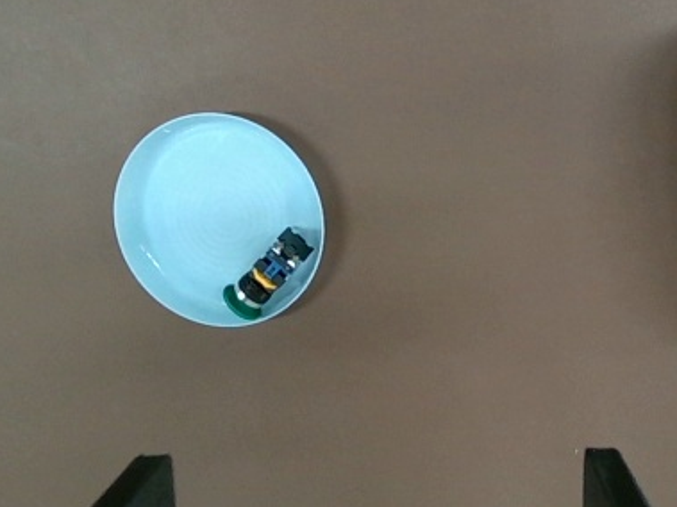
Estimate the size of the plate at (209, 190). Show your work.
Physical span ≈ 18.3 cm
Edge pixels: (219, 113), (219, 325)
Span in pixels = 325 − 113 = 212 px
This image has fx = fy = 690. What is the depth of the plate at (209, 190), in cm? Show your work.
Distance from the camera = focal length × physical span / span in pixels = 690 × 18.3 / 212 = 59.6 cm
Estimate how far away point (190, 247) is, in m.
0.605
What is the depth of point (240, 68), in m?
0.571
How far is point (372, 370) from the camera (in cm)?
60.9
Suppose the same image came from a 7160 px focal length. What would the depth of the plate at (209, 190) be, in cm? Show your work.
Distance from the camera = focal length × physical span / span in pixels = 7160 × 18.3 / 212 = 618.1 cm
